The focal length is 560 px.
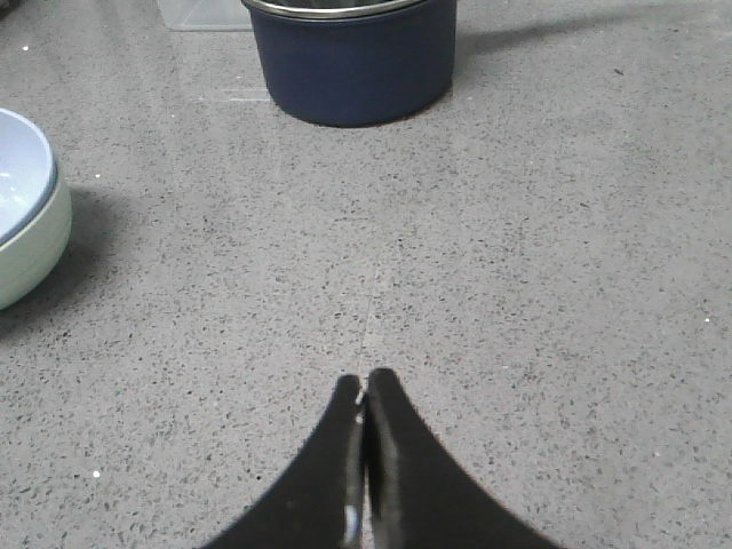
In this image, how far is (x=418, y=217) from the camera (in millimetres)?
356

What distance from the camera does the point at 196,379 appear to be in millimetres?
284

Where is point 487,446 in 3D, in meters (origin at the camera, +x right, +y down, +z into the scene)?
(0.055, 0.081, 0.247)

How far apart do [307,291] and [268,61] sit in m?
0.203

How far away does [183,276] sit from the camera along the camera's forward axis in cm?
33.5

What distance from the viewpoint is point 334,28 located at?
1.232ft

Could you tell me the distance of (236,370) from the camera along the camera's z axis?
0.286 meters

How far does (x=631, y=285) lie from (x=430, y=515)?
27.5cm

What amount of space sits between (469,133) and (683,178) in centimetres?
14.3

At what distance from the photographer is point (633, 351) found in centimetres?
27.5

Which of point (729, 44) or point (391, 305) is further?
point (729, 44)

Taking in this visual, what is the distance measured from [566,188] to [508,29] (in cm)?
23.6

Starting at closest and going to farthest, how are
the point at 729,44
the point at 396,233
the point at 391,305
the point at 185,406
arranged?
the point at 185,406 → the point at 391,305 → the point at 396,233 → the point at 729,44

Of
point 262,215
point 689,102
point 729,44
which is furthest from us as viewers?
point 729,44

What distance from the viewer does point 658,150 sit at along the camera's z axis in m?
0.384

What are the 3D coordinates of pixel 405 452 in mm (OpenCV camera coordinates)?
(6, 28, 82)

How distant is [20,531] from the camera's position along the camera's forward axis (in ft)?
0.781

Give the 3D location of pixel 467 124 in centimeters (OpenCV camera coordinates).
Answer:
(7.9, -10.3, 42.4)

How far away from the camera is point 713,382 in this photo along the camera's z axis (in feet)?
0.854

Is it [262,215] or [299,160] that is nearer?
[262,215]

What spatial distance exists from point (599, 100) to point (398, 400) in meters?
0.404

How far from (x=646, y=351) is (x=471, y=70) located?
0.964 feet

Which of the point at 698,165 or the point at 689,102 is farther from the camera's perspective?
the point at 689,102
